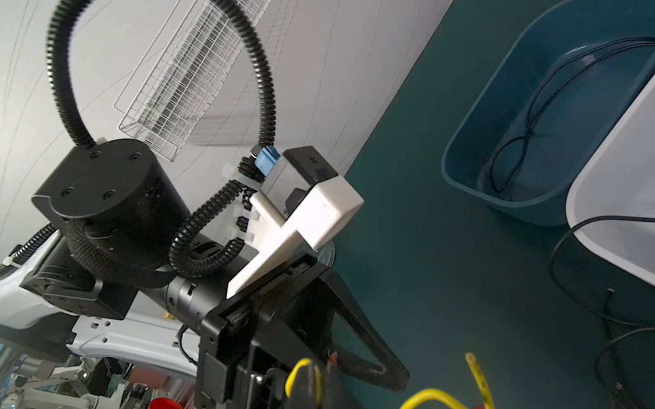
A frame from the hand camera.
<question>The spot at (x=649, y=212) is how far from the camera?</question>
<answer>Its depth is about 29.2 centimetres.</answer>
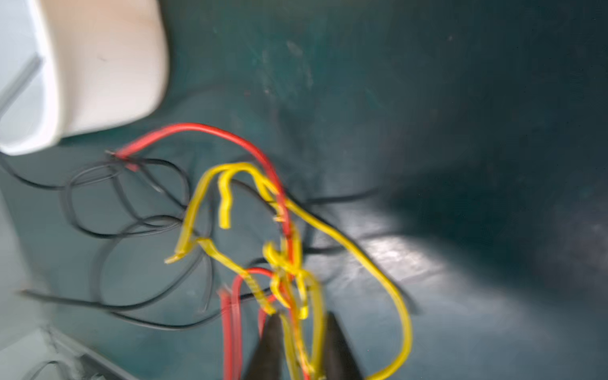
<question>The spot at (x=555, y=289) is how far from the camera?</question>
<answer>Its depth is about 9.5 centimetres.</answer>
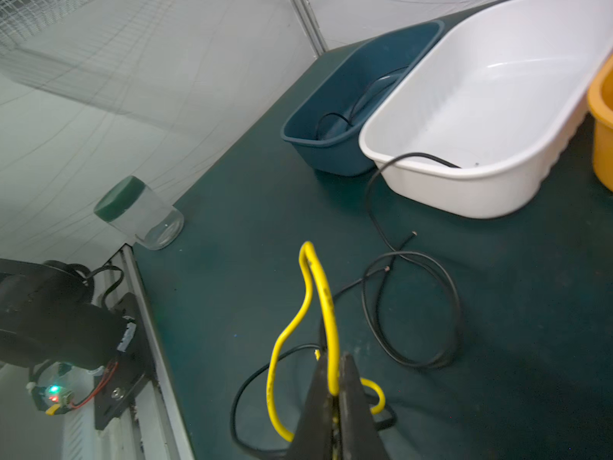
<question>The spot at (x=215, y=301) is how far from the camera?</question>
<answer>Its depth is about 34.1 centimetres.</answer>
